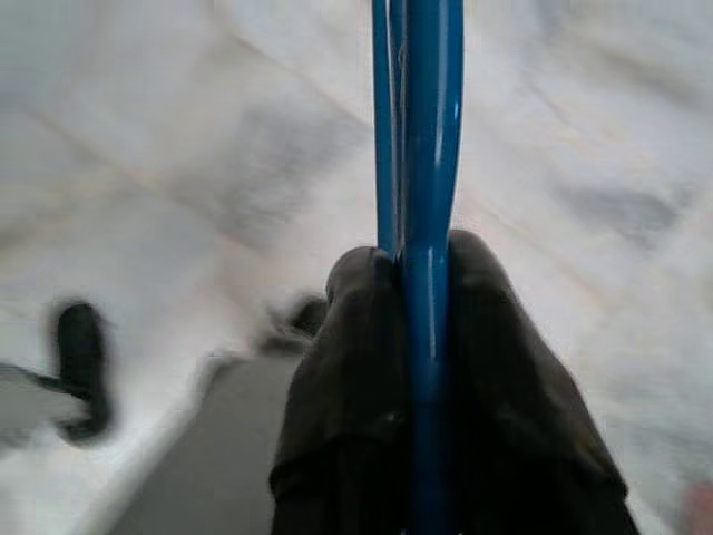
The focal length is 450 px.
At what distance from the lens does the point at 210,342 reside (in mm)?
606

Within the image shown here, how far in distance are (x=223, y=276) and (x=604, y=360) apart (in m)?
0.554

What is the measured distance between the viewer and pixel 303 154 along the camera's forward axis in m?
0.611

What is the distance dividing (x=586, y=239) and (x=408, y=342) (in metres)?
0.661

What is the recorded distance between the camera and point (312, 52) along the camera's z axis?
616mm

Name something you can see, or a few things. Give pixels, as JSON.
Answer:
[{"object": "blue hanger", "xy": [418, 124]}]

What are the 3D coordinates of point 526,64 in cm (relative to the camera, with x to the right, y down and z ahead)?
(24.6, -28.5, 64.5)

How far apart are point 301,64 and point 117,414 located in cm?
52.9

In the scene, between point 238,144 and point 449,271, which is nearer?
point 449,271

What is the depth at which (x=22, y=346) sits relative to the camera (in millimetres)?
588

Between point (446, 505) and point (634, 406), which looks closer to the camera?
point (446, 505)

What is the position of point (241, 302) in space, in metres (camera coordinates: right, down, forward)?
(-0.157, 0.056, 0.610)

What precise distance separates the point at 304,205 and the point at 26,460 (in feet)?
1.651

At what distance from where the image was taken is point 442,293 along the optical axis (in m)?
0.071

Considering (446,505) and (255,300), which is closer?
(446,505)

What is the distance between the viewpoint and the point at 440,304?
2.77 inches

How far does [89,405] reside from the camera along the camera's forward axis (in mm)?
592

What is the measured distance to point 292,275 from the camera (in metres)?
0.615
